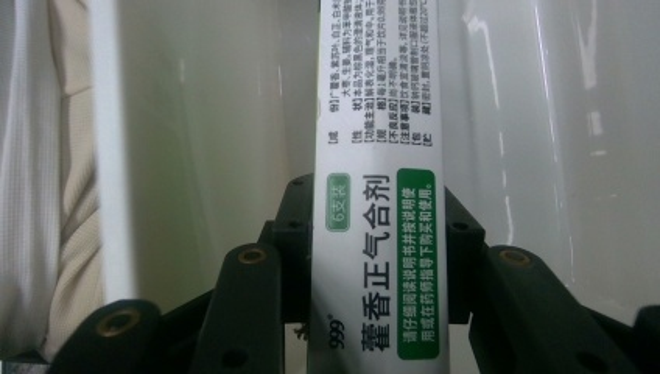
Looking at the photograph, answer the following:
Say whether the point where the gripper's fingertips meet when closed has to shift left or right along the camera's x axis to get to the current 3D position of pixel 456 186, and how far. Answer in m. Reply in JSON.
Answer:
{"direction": "right", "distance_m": 0.064}

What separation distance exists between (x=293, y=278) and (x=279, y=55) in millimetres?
166

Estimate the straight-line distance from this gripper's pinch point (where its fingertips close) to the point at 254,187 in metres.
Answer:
0.104

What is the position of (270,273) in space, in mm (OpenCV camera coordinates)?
(-12, 17, 68)

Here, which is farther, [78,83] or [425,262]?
[78,83]

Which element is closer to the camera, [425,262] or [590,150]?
[425,262]

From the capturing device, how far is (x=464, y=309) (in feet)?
0.264

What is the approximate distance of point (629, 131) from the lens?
184 mm

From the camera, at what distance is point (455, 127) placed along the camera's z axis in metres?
0.195

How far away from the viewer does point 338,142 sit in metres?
0.074

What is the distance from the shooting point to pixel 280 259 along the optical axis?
7.9 cm

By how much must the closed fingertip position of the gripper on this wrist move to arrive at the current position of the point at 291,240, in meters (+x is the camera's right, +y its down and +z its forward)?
(-0.018, 0.006, -0.034)

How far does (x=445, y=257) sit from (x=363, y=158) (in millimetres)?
28

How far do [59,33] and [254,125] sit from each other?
20.5 centimetres

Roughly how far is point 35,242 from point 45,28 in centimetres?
16.9

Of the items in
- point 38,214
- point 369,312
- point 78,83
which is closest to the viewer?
point 369,312

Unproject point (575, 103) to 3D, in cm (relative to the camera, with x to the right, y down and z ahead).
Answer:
(13.7, -4.6, 18.8)

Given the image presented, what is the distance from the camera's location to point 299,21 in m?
0.208

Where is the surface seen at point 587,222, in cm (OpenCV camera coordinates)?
(14.2, 2.0, 18.5)

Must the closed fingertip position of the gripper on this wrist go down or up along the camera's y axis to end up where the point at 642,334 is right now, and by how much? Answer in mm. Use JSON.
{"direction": "down", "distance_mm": 19}

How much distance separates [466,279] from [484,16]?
177 mm

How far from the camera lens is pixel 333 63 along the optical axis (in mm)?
77

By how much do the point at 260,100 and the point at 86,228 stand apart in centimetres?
17.9

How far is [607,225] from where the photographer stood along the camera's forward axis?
0.183 meters

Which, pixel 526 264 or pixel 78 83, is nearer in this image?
pixel 526 264

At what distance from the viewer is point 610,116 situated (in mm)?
185

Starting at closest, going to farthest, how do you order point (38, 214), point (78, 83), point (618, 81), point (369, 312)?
point (369, 312) → point (618, 81) → point (38, 214) → point (78, 83)
